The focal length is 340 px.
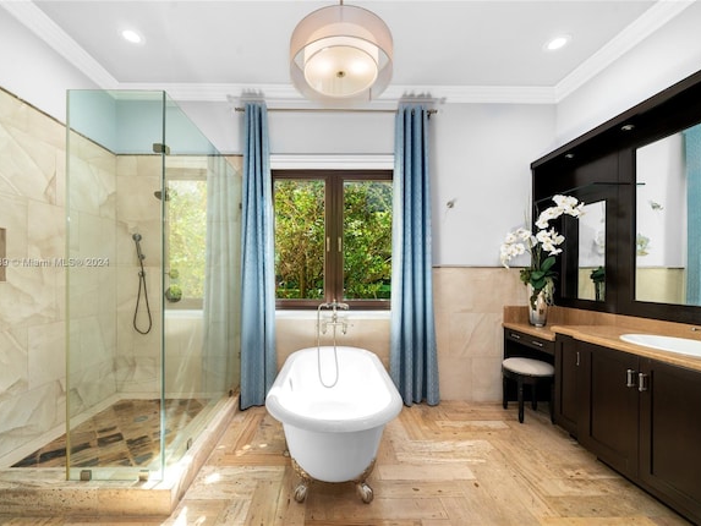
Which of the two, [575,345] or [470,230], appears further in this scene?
[470,230]

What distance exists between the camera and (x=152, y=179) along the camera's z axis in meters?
1.81

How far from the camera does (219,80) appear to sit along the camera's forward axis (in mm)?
2883

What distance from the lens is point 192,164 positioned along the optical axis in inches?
84.7

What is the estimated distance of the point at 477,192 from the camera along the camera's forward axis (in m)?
3.11

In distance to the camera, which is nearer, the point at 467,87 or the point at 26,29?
the point at 26,29

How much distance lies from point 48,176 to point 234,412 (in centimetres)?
216

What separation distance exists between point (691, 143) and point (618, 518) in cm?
206

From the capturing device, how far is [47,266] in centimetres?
219

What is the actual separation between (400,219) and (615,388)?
5.96 ft

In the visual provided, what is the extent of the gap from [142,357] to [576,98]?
377cm

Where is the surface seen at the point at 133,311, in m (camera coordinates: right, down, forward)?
(-1.23, 0.28, 1.89)

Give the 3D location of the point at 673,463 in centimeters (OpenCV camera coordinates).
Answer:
(152, 94, 162)

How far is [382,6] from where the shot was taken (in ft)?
6.89

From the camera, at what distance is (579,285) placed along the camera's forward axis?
2.80 metres

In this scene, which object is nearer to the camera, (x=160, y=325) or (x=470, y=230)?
(x=160, y=325)

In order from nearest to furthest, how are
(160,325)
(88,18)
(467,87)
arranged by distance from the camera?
(160,325)
(88,18)
(467,87)

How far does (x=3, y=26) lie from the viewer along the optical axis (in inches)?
76.1

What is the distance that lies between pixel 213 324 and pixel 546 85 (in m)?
3.48

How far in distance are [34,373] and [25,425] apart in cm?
30

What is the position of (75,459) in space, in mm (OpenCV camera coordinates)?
(-1429, 1019, 1717)

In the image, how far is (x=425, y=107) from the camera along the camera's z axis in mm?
3015

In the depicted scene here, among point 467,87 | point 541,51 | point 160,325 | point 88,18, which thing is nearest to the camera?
point 160,325
